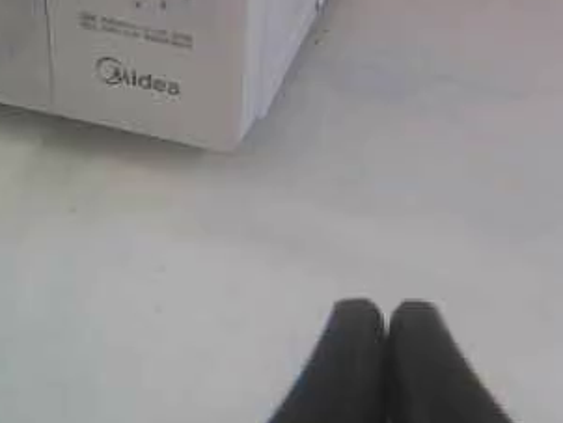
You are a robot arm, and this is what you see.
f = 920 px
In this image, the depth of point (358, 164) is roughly 44.6 cm.
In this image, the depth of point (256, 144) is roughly 44.6 cm.
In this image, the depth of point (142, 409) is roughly 32.1 cm.
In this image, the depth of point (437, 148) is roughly 46.7 cm.
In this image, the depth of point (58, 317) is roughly 34.6 cm.
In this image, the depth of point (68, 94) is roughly 40.0 cm.
